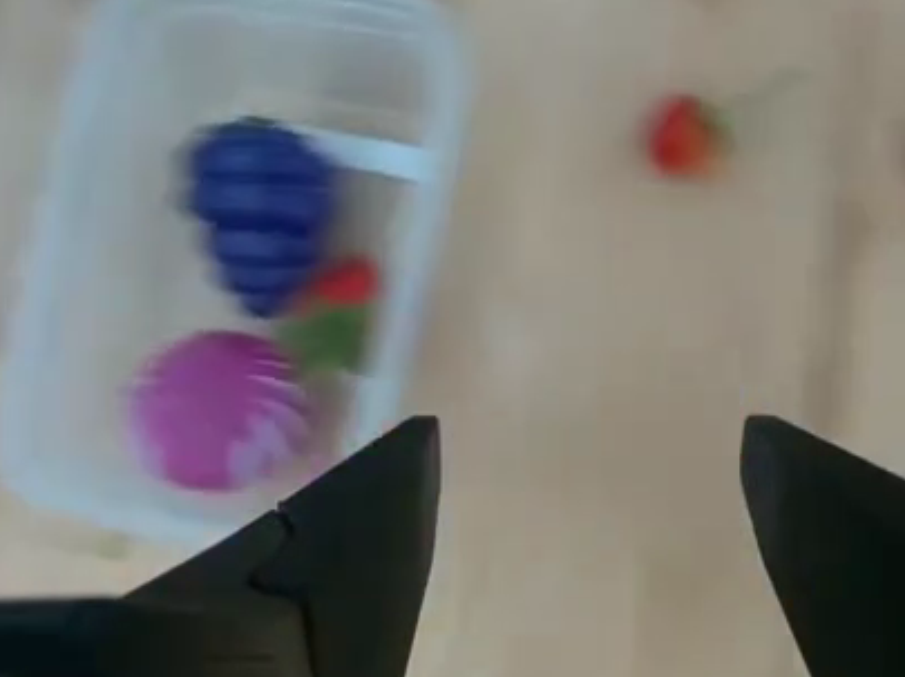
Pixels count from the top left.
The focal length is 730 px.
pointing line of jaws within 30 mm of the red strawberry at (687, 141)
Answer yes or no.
no

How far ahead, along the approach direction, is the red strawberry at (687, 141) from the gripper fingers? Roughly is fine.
15 cm

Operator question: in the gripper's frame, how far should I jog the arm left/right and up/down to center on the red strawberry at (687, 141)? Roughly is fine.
4 cm right, 3 cm up

